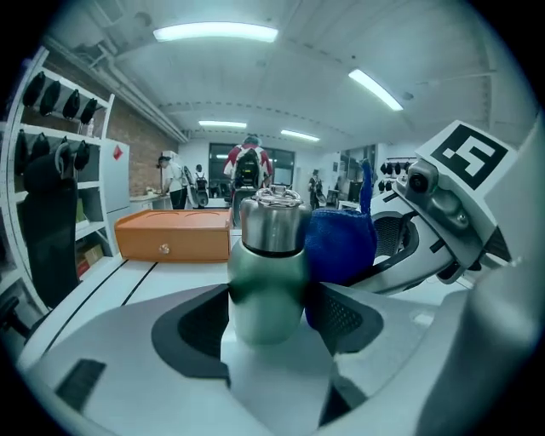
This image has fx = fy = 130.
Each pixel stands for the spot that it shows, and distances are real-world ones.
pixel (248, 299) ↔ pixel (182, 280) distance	16cm
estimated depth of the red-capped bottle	No red-capped bottle visible
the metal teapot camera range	Not in this picture
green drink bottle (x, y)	(266, 289)
